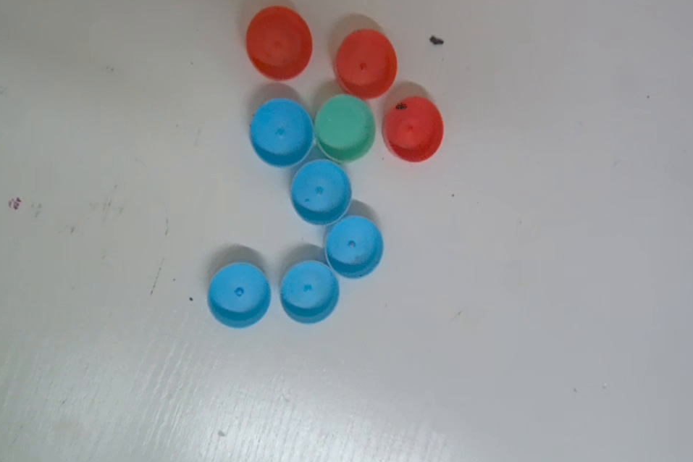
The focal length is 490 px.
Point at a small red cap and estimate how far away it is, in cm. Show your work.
Pixel: (280, 36)
Edge pixels: (246, 43), (312, 43)
Span in pixels = 312 − 246 = 66 px
True span ≈ 2.6 cm
Distance = focal length × true span ÷ span in pixels = 490 × 2.6 ÷ 66 = 19.3 cm
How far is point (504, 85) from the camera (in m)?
0.224
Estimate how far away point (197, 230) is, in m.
0.202
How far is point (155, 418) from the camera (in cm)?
20.8
